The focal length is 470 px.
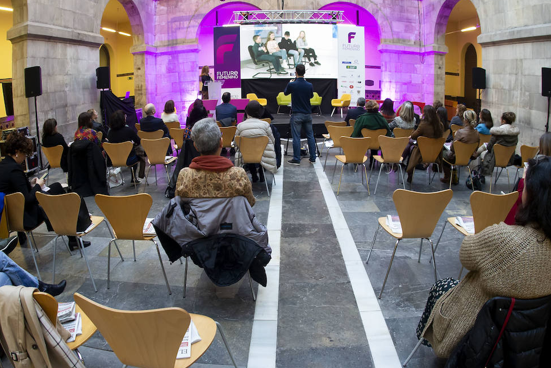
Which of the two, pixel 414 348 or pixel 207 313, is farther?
pixel 207 313

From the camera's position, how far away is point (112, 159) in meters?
6.31

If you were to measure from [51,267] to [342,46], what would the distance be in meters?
11.6

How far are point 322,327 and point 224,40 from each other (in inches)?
471

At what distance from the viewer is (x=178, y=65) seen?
53.4ft

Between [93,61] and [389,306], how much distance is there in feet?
33.9

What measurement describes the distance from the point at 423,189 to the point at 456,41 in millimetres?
17408

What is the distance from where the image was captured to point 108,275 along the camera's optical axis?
146 inches

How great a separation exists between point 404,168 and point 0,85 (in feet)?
34.5

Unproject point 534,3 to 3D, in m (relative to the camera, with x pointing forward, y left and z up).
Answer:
(9.29, -5.15, 3.58)

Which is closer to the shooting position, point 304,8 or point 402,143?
point 402,143

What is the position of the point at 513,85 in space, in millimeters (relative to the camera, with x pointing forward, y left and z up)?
(10262, -5217, 2170)

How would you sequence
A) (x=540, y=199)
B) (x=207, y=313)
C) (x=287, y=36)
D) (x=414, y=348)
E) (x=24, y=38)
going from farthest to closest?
(x=287, y=36)
(x=24, y=38)
(x=207, y=313)
(x=414, y=348)
(x=540, y=199)

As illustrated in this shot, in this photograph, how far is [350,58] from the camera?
14005 millimetres

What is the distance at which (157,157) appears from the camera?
21.2 feet

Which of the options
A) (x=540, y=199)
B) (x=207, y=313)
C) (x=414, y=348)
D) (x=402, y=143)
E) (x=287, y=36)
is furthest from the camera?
(x=287, y=36)

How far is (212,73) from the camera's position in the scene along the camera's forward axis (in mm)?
17100

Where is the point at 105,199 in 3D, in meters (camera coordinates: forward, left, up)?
(3.50, 1.28, -0.12)

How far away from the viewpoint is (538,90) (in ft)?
30.8

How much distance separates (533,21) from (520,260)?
9.26 metres

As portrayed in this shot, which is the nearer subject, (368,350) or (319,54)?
(368,350)

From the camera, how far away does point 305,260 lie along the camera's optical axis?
419cm

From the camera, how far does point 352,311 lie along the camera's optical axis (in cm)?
331
